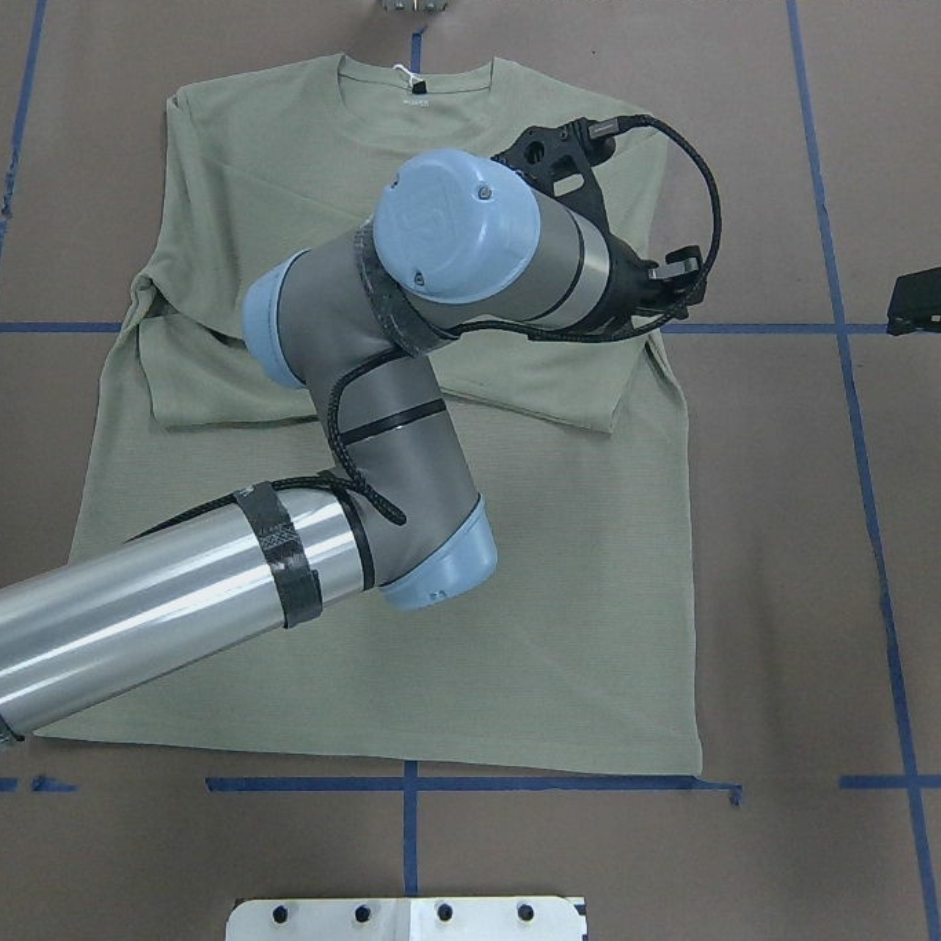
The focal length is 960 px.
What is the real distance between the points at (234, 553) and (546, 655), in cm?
35.7
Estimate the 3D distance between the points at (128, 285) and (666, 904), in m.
0.703
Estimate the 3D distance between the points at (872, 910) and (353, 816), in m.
0.401
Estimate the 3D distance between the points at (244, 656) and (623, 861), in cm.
33.8
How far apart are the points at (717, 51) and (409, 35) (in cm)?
32.6
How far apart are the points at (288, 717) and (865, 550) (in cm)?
50.5
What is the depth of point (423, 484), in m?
0.551
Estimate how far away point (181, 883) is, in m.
0.731
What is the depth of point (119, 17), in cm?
102.5
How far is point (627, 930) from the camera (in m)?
0.720
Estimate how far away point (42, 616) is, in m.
0.480
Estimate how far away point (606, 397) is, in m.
0.874
